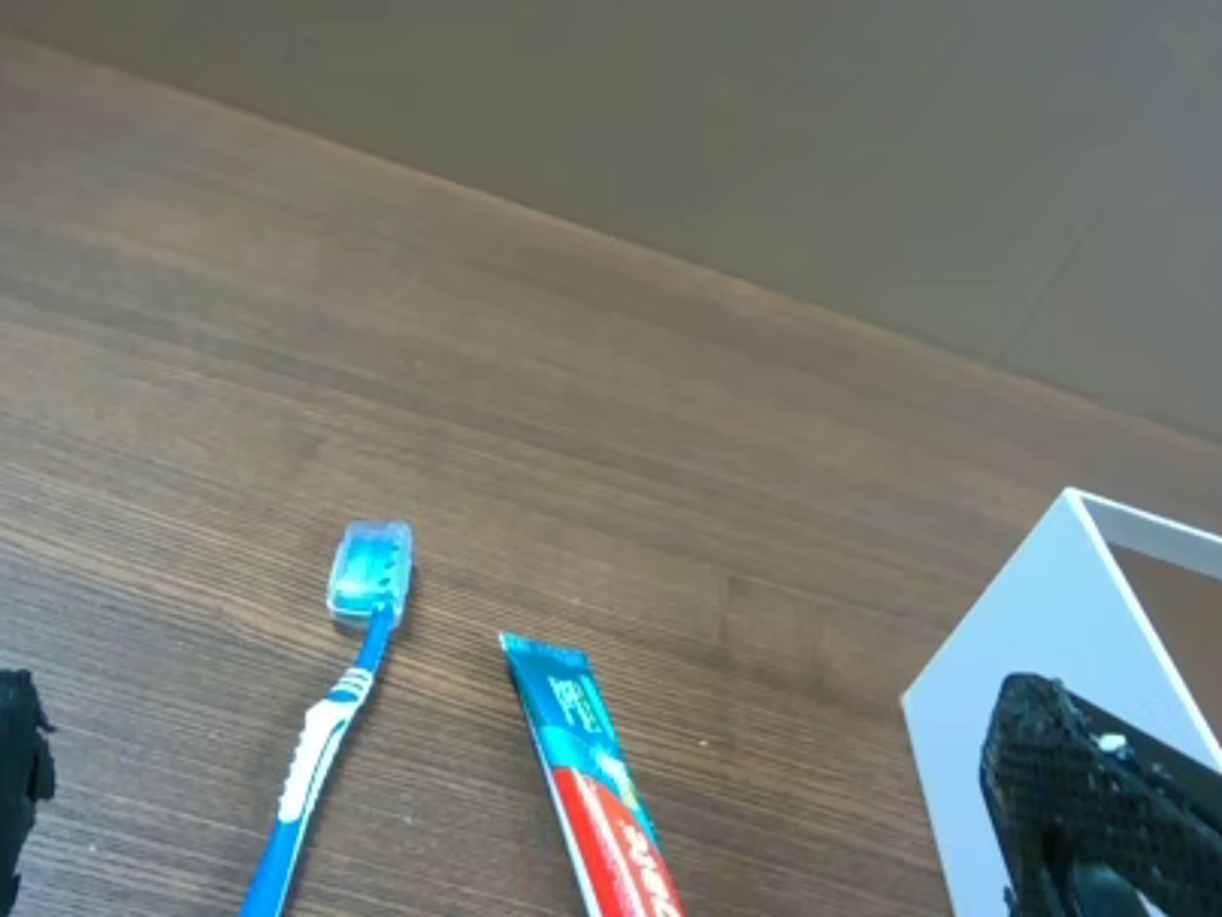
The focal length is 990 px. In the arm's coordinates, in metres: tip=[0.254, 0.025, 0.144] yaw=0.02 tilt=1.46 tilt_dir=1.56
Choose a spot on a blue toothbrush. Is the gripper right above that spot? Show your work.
Blue toothbrush: at (379, 543)
Going straight down, the gripper lands: below the picture
Offset right in the picture ≈ -0.002 m
Offset up in the picture ≈ 0.173 m
Picture right, in the arm's axes = (cos(yaw), sin(yaw)) = (cos(0.02), sin(0.02)) = (1.000, 0.020)
Picture up, in the arm's axes = (-sin(yaw), cos(yaw)) = (-0.020, 1.000)
Move = offset right · picture right + offset up · picture up = -0.002 · (1.000, 0.020) + 0.173 · (-0.020, 1.000) = (-0.005, 0.173) m
Goal = tip + move = (0.254, 0.025) + (-0.005, 0.173) = (0.249, 0.198) m
Distance to move = √((-0.005)² + 0.173²) = 0.173 m
Lined up (within 0.02 m)? 0.173 ≥ 0.02, so no
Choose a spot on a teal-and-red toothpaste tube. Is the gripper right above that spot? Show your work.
Teal-and-red toothpaste tube: at (600, 797)
Going straight down, the gripper lands: below the picture
Offset right in the picture ≈ 0.067 m
Offset up in the picture ≈ 0.095 m
Picture right, in the arm's axes = (cos(yaw), sin(yaw)) = (cos(0.02), sin(0.02)) = (1.000, 0.020)
Picture up, in the arm's axes = (-sin(yaw), cos(yaw)) = (-0.020, 1.000)
Move = offset right · picture right + offset up · picture up = 0.067 · (1.000, 0.020) + 0.095 · (-0.020, 1.000) = (0.065, 0.096) m
Goal = tip + move = (0.254, 0.025) + (0.065, 0.096) = (0.319, 0.121) m
Distance to move = √(0.065² + 0.096²) = 0.116 m
Lined up (within 0.02 m)? 0.116 ≥ 0.02, so no
